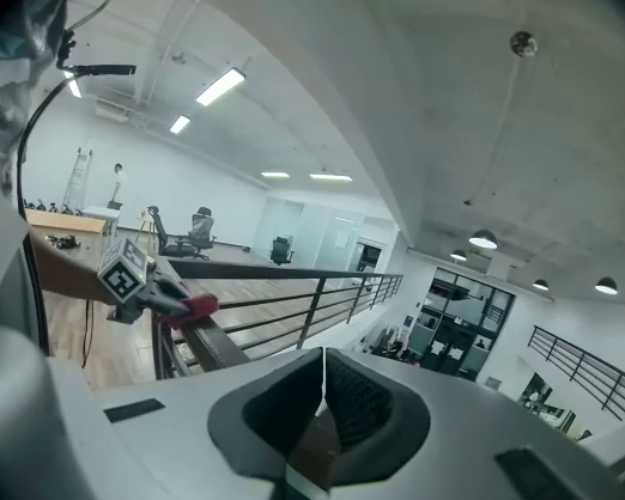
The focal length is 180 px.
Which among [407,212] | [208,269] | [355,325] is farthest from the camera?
[407,212]

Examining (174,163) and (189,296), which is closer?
(189,296)

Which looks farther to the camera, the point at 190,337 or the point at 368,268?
the point at 368,268

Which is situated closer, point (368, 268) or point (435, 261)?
point (435, 261)

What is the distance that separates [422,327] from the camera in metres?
6.372

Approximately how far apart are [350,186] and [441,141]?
3060 mm

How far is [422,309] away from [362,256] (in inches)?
142.63

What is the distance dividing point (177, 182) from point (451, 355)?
465.41 inches

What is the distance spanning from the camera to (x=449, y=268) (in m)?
5.847

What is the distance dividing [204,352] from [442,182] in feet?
16.117

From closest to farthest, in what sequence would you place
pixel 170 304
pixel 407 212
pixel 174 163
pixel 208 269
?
pixel 170 304 → pixel 208 269 → pixel 407 212 → pixel 174 163

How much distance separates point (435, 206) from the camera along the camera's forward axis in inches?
183.76

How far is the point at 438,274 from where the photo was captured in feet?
20.845

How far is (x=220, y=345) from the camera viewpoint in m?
0.301

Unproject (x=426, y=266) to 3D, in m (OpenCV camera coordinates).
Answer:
(4.569, 0.599, 6.440)

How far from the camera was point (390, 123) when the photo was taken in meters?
1.581

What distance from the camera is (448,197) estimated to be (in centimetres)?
395.5

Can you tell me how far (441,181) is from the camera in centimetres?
351.7

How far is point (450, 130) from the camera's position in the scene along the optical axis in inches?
84.12

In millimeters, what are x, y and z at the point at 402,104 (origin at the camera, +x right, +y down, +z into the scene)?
(1041, -1773, 1718)

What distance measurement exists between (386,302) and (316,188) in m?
4.342

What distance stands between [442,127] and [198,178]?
6572 mm

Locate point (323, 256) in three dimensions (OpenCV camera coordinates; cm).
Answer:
(34.0, 19.6, 544.5)
